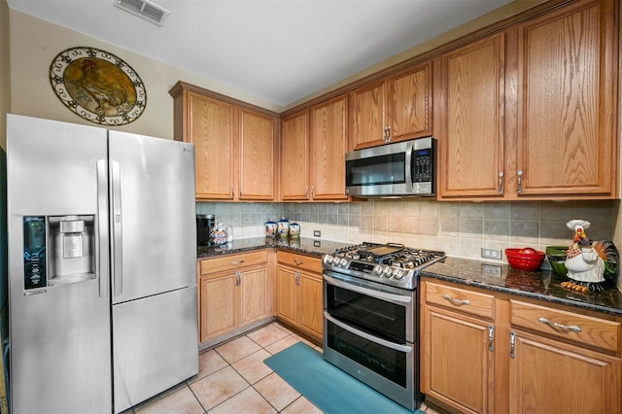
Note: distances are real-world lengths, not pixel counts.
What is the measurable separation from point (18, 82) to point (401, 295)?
2941 mm

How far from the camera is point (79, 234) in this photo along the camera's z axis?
1449mm

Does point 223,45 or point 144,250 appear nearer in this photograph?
point 144,250

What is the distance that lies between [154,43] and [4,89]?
3.30 ft

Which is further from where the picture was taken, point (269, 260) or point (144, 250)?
point (269, 260)

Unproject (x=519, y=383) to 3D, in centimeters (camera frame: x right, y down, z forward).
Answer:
(104, 88, 127)

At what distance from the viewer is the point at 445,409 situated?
5.21 feet

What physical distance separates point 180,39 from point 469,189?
96.1 inches

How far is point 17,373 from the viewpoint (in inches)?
50.5

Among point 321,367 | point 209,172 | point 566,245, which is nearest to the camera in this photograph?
point 566,245

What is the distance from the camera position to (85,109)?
6.47 ft

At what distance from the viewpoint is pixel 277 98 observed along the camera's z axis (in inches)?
125

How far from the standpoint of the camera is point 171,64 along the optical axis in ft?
7.84

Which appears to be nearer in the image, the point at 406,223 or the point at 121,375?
the point at 121,375

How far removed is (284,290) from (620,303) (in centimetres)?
225

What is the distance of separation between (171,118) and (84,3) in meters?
0.91

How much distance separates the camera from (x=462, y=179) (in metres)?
1.71

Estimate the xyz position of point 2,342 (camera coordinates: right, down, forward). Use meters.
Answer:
(-1.56, 0.69, 1.28)

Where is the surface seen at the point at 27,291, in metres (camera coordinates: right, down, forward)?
(-1.46, 0.43, 1.30)

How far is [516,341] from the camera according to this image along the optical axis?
1273 millimetres

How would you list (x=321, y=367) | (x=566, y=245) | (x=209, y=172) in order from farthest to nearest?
(x=209, y=172) > (x=321, y=367) > (x=566, y=245)

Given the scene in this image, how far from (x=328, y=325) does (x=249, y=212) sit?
1610 millimetres

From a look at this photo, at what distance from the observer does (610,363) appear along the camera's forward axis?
3.49 ft
